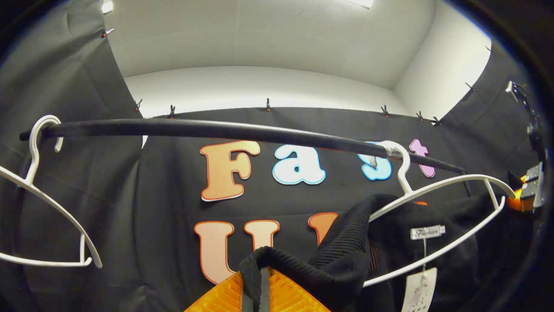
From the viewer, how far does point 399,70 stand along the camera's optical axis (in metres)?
1.78

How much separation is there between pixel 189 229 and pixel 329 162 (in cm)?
68.8

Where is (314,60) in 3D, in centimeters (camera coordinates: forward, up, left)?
(173.1, 110.8, -39.8)

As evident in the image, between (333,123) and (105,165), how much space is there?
1.11 meters

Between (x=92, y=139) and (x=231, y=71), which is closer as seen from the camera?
(x=92, y=139)

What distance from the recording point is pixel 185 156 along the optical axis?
2.859 ft

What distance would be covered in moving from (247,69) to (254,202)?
1.41 metres

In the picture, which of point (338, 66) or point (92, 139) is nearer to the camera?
point (92, 139)

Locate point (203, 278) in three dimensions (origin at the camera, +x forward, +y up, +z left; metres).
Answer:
(0.591, -0.553, 0.285)

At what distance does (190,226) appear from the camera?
68.7 cm

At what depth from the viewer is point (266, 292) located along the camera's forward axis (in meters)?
0.09

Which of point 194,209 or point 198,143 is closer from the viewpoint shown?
point 194,209

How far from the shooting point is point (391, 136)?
0.93m

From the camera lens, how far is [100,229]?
427 mm

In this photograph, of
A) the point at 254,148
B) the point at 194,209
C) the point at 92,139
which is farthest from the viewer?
the point at 254,148

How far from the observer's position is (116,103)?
62.7cm

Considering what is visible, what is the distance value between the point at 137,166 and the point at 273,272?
977 millimetres

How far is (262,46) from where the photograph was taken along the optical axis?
5.147ft

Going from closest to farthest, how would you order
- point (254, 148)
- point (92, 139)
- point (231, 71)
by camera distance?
point (92, 139), point (254, 148), point (231, 71)

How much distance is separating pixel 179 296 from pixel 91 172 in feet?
2.23

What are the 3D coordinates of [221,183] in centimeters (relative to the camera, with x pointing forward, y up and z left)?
(78.1, -12.9, 23.3)

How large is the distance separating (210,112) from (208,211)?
666 mm

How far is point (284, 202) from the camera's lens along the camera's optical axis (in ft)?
2.44
